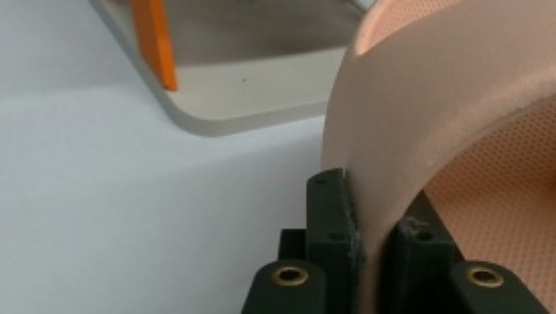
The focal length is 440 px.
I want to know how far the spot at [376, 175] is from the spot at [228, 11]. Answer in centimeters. 29.8 cm
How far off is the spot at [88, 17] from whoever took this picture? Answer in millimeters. 313 mm
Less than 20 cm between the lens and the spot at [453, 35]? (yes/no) Yes
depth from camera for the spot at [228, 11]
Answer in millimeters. 354 mm
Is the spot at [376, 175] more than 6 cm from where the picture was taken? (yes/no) Yes
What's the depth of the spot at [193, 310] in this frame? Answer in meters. 0.174 m
